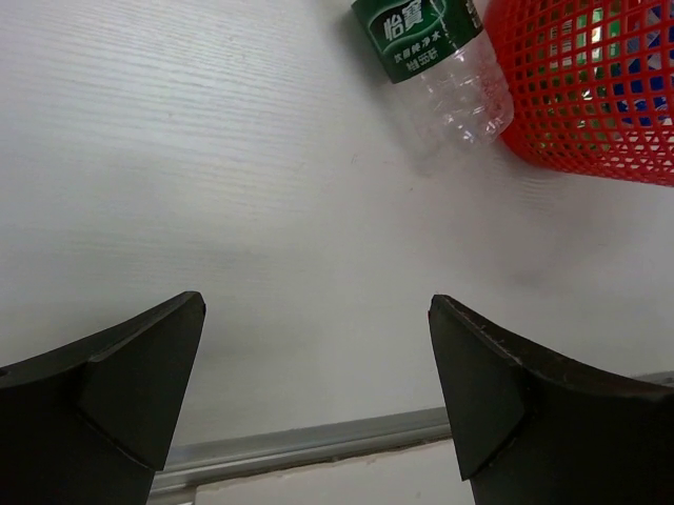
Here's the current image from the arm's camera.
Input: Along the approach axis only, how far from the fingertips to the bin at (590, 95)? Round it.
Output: about 16 cm
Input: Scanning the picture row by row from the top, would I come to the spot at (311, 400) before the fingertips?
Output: no
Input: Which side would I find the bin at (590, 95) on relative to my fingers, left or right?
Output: right
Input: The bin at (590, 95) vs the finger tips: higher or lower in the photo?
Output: higher
